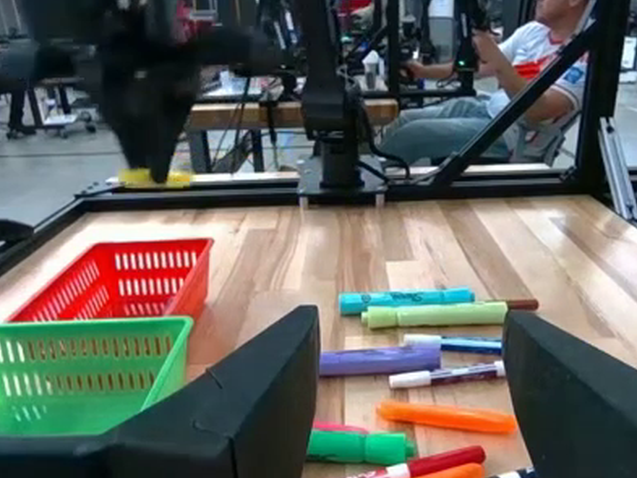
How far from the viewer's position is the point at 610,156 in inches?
26.74

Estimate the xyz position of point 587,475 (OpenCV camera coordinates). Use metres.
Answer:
(0.038, 0.034, 0.070)

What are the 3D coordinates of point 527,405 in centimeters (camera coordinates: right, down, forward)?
(3.7, 3.0, 9.0)

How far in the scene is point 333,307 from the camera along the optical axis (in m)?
0.485

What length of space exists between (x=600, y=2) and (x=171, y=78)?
1.871 ft

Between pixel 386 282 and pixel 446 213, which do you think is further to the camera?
pixel 446 213

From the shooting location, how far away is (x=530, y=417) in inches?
3.47

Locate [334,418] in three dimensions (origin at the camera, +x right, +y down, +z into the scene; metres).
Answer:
(0.012, 0.119, 0.346)

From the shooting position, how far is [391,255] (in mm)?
588

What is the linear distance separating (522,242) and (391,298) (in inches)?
8.70

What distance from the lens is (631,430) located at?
0.197ft

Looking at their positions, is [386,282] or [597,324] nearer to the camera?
[597,324]

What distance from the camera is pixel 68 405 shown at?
376mm

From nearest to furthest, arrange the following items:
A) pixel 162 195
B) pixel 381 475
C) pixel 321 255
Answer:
pixel 381 475, pixel 321 255, pixel 162 195

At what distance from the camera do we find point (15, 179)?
406.1 cm

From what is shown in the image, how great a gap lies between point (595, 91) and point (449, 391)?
53.1 cm

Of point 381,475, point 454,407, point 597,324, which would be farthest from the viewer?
point 597,324

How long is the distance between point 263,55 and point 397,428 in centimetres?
26.5

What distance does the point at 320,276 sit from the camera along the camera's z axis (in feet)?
1.794

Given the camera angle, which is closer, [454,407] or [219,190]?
[454,407]

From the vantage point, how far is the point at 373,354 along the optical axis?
385 millimetres

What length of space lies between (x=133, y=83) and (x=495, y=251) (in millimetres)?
400

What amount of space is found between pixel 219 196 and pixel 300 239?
0.191 metres
